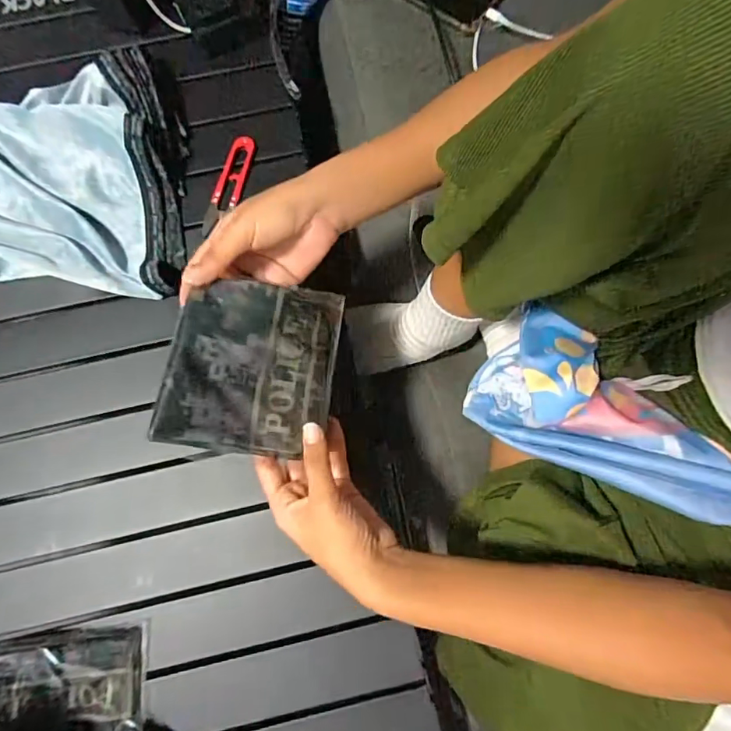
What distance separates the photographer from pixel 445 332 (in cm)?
47.9

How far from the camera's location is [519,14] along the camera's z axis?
0.628m

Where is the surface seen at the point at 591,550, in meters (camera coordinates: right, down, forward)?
(0.165, 0.136, 0.355)

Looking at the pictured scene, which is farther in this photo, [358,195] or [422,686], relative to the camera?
[422,686]

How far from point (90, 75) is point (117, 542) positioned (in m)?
0.458

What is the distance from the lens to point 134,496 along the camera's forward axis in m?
0.451

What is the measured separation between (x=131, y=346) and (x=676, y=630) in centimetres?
49.0

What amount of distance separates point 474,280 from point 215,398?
209 millimetres

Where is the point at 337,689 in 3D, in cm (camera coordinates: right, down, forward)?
(-2.5, 28.1, 42.0)

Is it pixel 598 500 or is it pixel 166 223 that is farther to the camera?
pixel 166 223

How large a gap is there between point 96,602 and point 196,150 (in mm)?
454

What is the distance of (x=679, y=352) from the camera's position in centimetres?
39.6

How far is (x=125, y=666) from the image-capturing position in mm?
411

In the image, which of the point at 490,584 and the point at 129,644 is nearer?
the point at 490,584

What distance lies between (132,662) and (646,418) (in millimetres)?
484

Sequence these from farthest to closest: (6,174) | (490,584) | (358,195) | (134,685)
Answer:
(6,174) > (134,685) > (358,195) > (490,584)

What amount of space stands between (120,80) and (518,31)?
18.04 inches

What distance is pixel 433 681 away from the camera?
0.422m

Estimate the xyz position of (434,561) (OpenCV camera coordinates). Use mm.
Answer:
(48, 136, 336)

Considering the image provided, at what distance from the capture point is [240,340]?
340mm

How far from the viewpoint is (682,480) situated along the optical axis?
37.7cm

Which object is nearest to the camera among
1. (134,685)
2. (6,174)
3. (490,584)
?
(490,584)

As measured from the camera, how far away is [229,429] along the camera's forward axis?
0.337m
